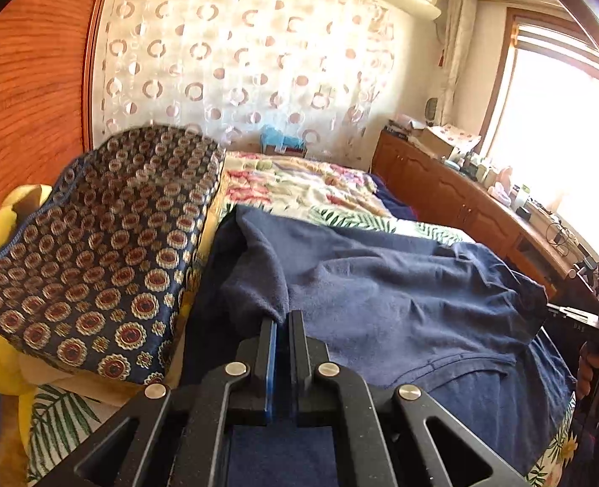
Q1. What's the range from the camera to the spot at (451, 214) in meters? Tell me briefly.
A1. Maybe 1.50 m.

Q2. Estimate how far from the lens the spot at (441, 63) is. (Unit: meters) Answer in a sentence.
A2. It's 1.65 m away.

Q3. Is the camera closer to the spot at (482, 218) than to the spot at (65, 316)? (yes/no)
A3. no

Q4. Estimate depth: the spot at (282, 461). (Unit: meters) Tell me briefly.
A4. 0.13 m or so.

